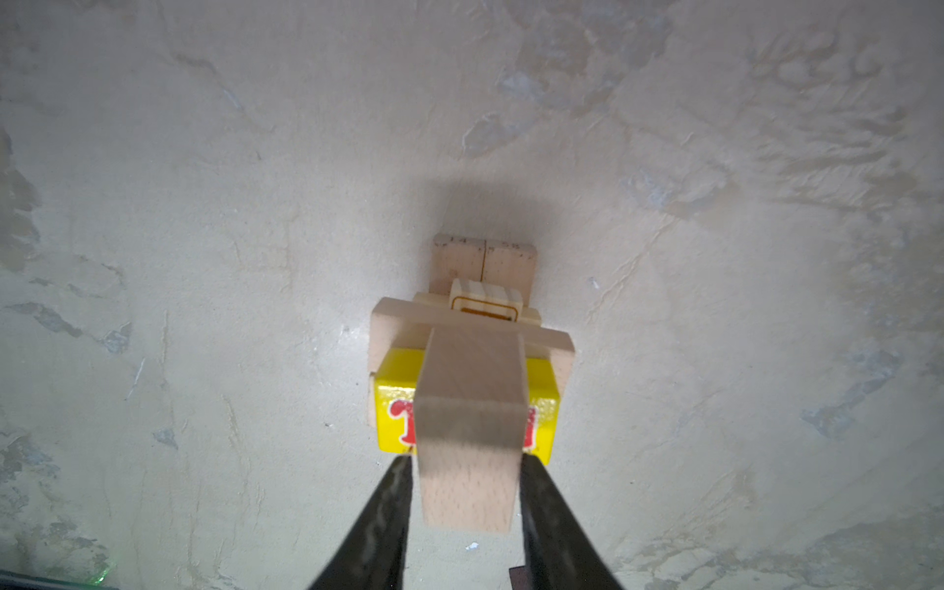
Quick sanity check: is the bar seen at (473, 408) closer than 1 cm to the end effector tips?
Nope
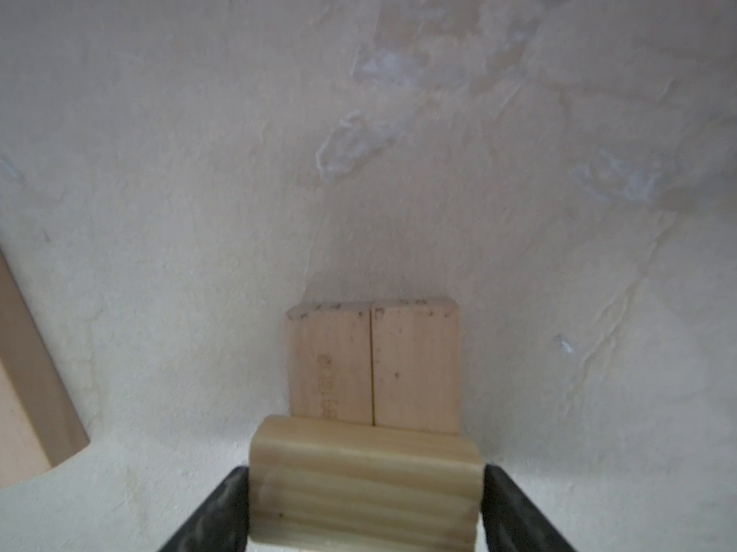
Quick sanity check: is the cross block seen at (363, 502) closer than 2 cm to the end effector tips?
Yep
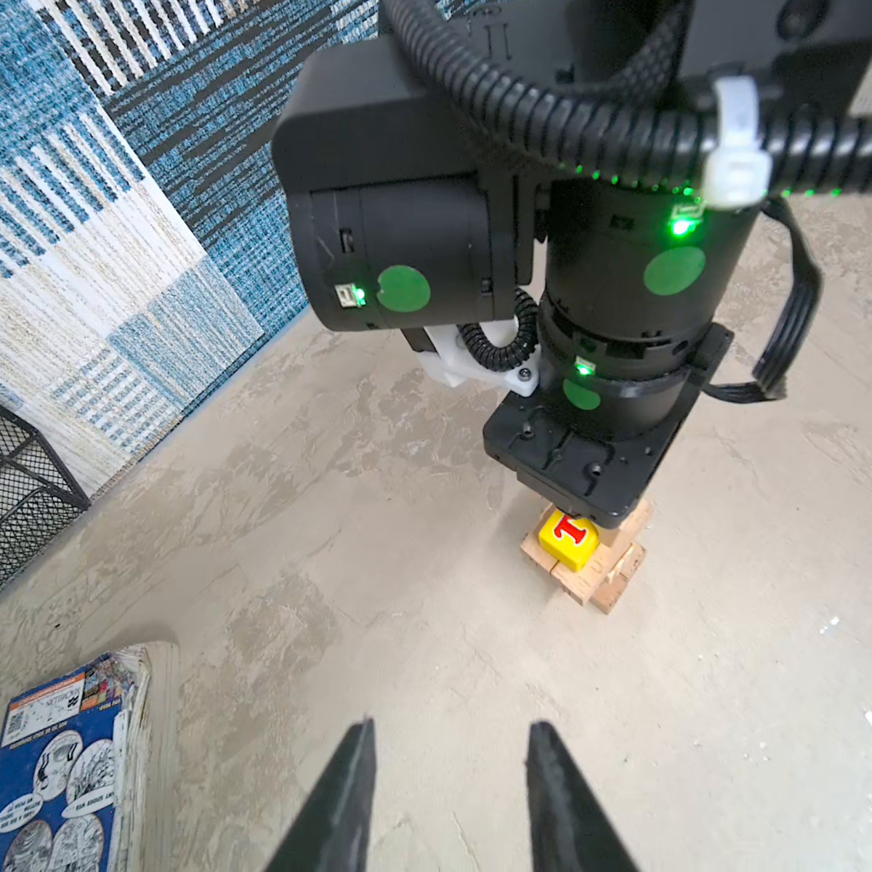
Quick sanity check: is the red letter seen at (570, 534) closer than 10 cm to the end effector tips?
Nope
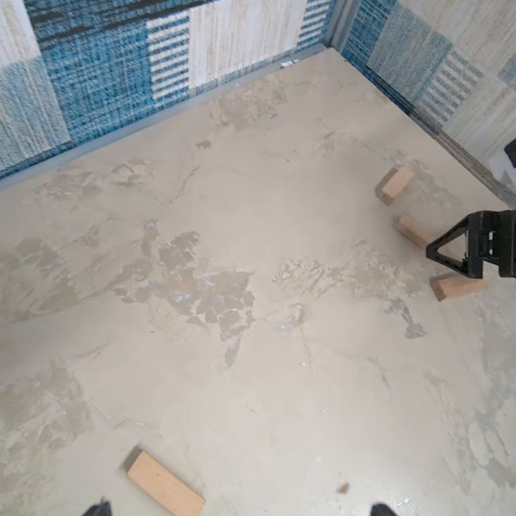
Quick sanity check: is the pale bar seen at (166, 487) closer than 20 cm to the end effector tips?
Nope
